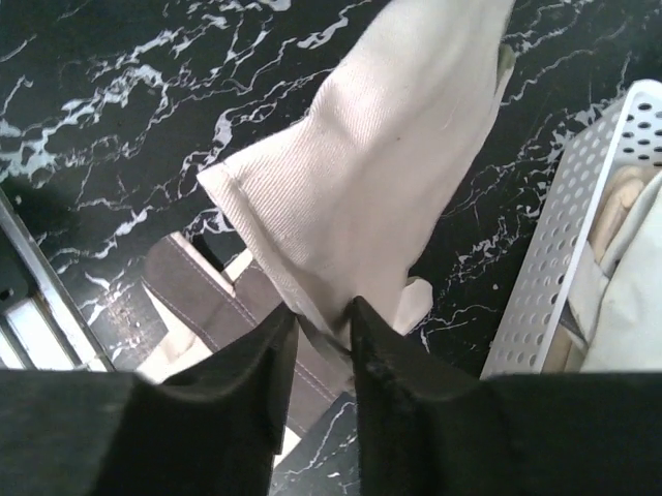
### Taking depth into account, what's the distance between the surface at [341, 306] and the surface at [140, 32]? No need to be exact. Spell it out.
Thirty-four centimetres

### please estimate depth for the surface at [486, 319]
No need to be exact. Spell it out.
Thirty-four centimetres

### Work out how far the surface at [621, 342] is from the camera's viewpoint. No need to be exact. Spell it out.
Twenty-nine centimetres

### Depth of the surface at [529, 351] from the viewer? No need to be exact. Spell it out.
Twenty-seven centimetres

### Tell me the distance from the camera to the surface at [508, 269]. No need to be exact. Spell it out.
Thirty-five centimetres

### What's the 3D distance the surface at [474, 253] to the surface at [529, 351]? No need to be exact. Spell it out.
Ten centimetres

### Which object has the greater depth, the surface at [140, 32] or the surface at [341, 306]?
The surface at [140, 32]

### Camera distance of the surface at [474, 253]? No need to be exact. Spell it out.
Thirty-five centimetres

